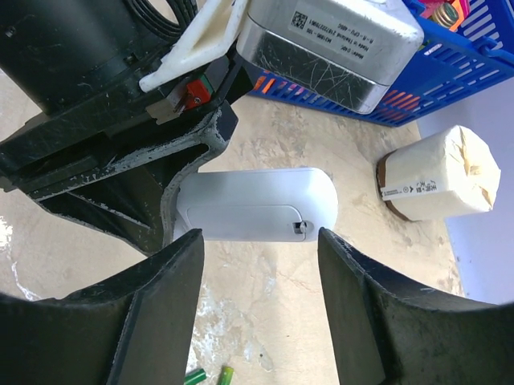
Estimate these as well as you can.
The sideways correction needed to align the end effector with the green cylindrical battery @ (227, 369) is 1.3 inches to the left.
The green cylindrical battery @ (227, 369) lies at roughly 12.1 inches from the camera.
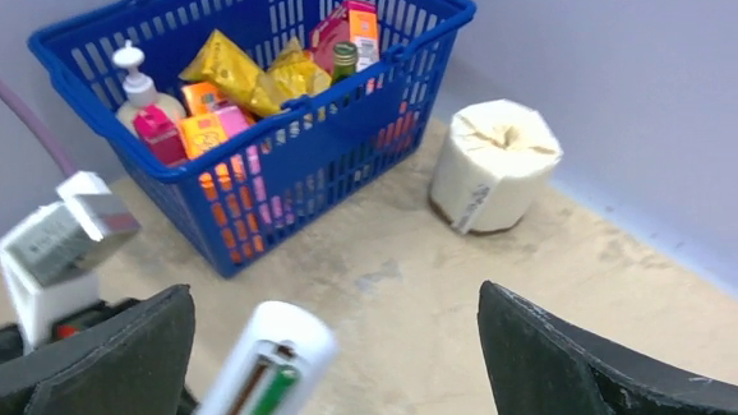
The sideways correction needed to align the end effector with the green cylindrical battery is 0.9 inches to the left.
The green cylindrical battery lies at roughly 9.4 inches from the camera.
